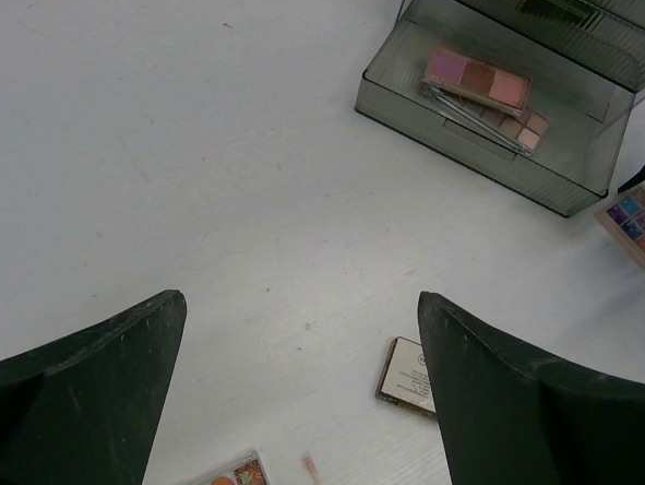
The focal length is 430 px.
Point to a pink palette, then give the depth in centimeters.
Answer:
[478,79], 43.5 centimeters

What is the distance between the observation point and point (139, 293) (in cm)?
34.3

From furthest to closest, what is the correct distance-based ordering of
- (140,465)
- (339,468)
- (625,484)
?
(339,468) → (140,465) → (625,484)

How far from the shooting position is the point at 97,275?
34.4cm

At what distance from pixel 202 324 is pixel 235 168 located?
14.6 cm

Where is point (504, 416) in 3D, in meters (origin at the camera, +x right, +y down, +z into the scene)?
(0.035, 0.033, 0.081)

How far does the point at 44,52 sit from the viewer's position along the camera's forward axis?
0.418m

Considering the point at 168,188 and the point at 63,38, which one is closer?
the point at 168,188

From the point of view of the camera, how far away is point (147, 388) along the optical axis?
11.7cm

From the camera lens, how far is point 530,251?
1.315 feet

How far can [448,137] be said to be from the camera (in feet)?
1.322

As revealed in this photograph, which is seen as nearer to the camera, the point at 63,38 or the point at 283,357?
the point at 283,357

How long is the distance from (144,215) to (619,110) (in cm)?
47.3

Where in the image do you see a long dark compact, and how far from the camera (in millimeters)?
(410,376), 334 millimeters

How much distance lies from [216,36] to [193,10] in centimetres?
4.4

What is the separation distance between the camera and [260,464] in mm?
305

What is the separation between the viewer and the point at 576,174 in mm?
438

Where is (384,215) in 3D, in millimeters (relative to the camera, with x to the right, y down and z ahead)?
(57, -24, 395)

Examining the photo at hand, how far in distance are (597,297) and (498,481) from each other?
1.233 ft
